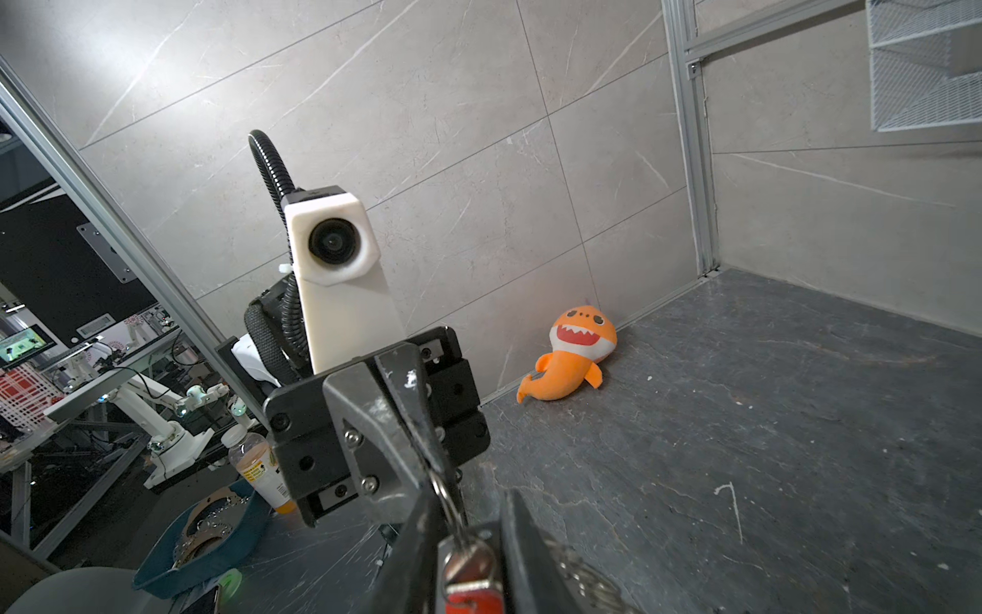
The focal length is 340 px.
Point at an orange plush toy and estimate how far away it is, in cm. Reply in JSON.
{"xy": [581, 335], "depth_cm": 65.2}
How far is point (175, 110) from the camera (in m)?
0.535
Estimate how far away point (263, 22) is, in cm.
52.5
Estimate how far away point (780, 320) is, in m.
0.591
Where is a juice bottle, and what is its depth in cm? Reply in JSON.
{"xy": [250, 453], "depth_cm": 66.5}
